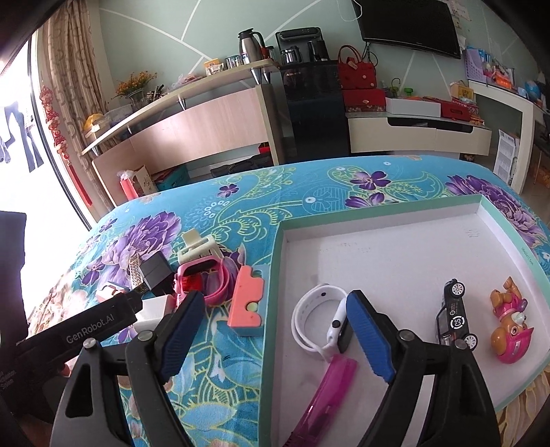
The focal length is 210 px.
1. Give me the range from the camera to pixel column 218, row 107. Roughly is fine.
Around 1184 mm.
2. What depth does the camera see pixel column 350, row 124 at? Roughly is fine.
The camera is 1063 mm from pixel column 350, row 124.
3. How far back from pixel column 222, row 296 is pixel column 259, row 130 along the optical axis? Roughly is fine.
Close to 1089 mm.
